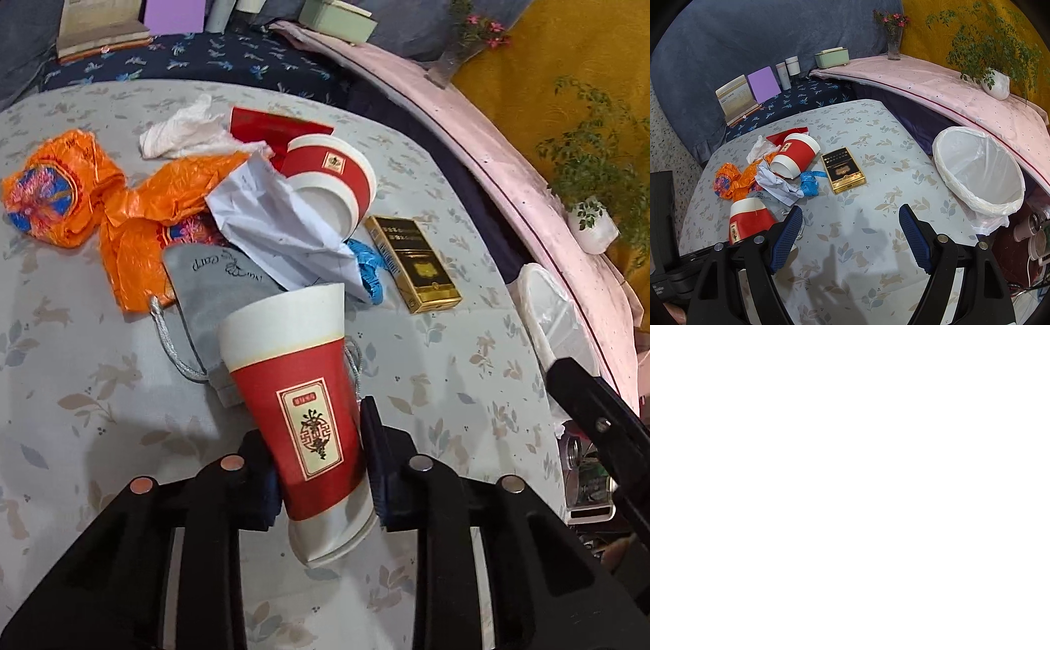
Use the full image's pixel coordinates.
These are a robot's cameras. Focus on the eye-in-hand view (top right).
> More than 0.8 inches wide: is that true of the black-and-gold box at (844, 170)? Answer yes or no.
yes
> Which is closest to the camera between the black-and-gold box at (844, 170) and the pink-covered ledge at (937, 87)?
black-and-gold box
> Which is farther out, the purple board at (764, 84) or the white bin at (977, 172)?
purple board
